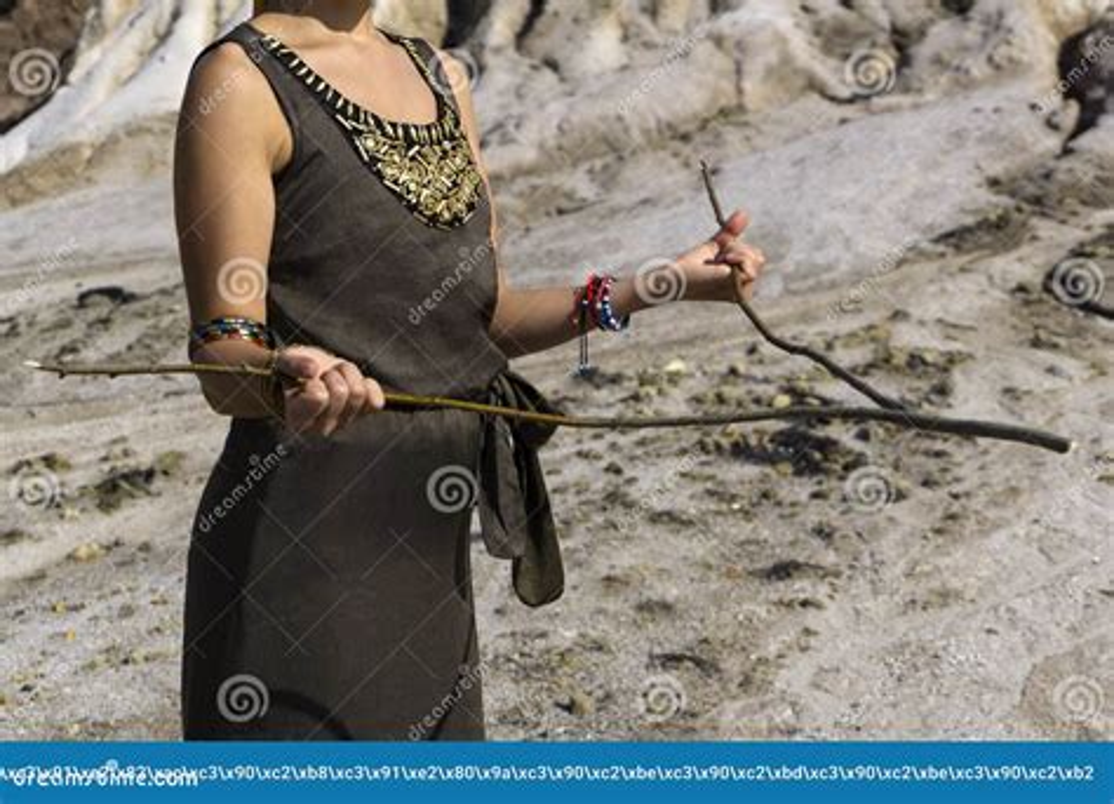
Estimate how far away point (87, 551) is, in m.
5.80
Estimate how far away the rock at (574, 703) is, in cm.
435.9
